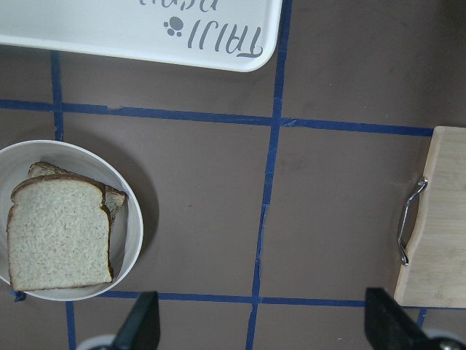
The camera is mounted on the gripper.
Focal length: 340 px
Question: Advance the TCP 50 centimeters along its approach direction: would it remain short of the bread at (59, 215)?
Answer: nope

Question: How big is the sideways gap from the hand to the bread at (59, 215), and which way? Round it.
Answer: Close to 20 centimeters left.

